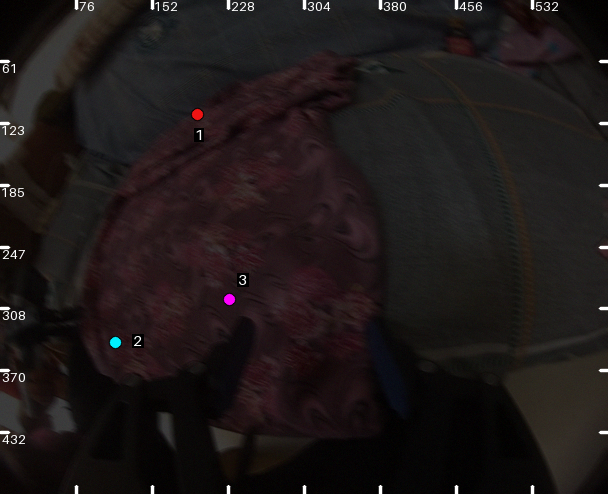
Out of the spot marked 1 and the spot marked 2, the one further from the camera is the spot marked 1.
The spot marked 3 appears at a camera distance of 154 millimeters.
